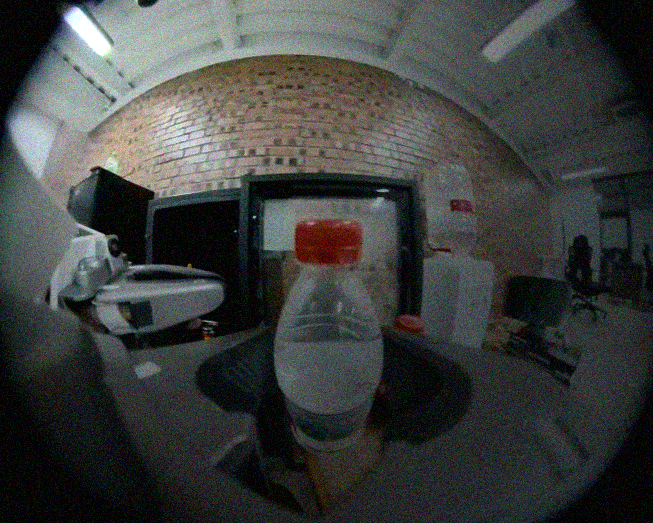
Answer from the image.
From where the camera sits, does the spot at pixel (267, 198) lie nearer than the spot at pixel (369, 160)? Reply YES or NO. YES
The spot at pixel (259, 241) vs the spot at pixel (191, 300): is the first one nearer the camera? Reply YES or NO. NO
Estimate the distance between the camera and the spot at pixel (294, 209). 30.9 cm
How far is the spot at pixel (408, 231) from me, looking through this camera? 30.2 cm
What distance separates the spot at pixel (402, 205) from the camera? 30.6 cm
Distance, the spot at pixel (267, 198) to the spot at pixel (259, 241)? 9.1 cm
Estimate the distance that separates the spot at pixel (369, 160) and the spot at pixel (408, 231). 67.2 cm
